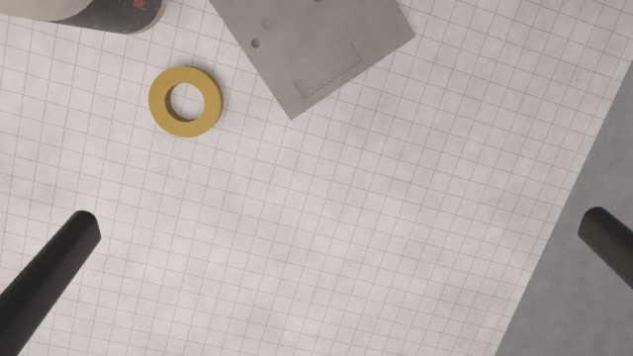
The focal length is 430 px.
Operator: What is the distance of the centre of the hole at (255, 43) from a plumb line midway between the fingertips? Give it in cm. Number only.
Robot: 6.1
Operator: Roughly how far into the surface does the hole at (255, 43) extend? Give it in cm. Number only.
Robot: 0.8
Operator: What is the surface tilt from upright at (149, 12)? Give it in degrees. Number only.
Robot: 0
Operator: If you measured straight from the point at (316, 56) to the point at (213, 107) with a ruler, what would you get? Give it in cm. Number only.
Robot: 9.5
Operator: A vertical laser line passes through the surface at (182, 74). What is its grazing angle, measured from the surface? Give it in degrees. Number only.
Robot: 90
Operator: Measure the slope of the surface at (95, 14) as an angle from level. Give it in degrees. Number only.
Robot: 90
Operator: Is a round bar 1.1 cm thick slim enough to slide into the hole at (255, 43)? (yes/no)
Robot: No
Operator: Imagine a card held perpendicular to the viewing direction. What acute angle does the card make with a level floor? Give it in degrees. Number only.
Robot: 16
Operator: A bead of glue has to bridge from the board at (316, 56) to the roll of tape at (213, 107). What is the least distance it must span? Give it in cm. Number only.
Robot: 3.4
